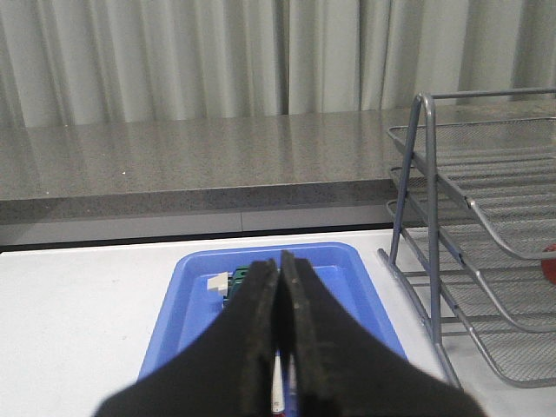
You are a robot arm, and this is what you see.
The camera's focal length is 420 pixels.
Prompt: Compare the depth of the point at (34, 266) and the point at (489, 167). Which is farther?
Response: Looking at the point at (34, 266) and the point at (489, 167), the one further back is the point at (34, 266).

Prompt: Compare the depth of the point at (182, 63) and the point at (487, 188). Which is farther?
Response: Looking at the point at (182, 63) and the point at (487, 188), the one further back is the point at (182, 63).

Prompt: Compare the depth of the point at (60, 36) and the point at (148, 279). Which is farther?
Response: Looking at the point at (60, 36) and the point at (148, 279), the one further back is the point at (60, 36).

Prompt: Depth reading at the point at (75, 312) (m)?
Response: Looking through the camera, the point at (75, 312) is about 0.574 m away.

